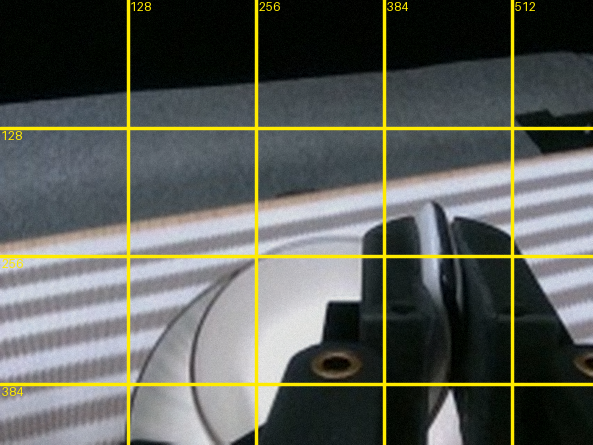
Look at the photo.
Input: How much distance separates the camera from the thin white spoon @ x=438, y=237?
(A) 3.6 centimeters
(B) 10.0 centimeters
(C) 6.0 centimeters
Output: (B)
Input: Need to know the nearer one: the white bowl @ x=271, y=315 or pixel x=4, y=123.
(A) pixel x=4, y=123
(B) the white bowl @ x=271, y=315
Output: (B)
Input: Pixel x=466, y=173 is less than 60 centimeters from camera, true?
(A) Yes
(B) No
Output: (A)
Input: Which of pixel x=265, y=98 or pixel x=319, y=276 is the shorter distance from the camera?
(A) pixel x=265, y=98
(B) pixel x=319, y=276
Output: (B)
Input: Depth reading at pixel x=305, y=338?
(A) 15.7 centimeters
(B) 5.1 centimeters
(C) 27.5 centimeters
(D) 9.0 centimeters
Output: (C)
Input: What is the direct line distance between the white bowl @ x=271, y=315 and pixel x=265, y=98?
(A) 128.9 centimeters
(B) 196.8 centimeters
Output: (A)
